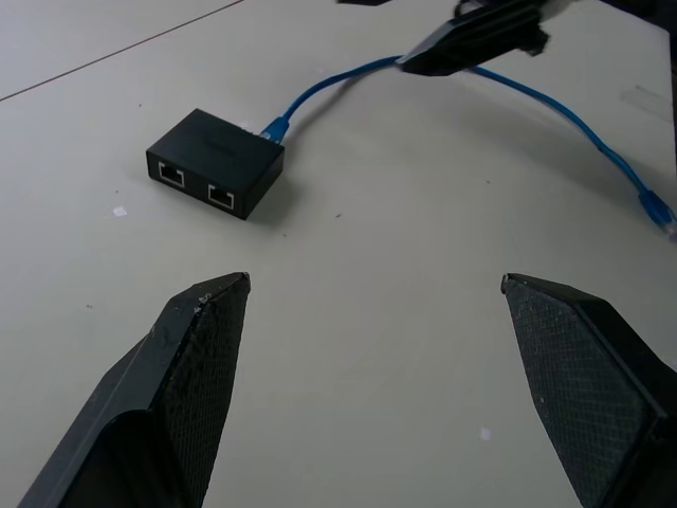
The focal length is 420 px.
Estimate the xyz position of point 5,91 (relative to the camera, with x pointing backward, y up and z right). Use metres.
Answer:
(-0.221, 0.088, -0.179)

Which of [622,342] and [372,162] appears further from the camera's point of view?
[372,162]

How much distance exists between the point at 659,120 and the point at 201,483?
47.8 cm

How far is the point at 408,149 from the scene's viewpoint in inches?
10.56

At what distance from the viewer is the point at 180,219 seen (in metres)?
0.199

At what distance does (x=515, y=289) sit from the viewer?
0.088 m

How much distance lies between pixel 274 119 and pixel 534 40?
0.161 m

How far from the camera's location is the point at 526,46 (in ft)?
0.804

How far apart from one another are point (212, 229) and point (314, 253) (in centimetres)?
5.0

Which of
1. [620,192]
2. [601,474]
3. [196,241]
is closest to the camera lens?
[601,474]

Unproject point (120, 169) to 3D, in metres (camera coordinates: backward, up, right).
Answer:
(-0.206, 0.043, -0.109)

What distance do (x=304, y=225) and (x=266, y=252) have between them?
2.7cm

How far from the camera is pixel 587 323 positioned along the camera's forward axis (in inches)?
2.80

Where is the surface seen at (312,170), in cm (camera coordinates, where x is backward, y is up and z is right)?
(-23.9, 4.8, -1.5)

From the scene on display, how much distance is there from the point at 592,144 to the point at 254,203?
0.906ft

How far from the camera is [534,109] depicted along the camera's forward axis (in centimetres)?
33.8

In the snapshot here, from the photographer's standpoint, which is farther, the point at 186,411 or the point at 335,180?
the point at 335,180

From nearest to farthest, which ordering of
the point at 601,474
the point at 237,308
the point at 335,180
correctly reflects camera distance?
the point at 601,474
the point at 237,308
the point at 335,180

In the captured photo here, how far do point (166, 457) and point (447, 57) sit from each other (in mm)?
265

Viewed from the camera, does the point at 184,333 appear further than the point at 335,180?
No

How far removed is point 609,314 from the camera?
75 mm

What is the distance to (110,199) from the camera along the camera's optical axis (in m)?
0.195

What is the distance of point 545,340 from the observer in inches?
3.13
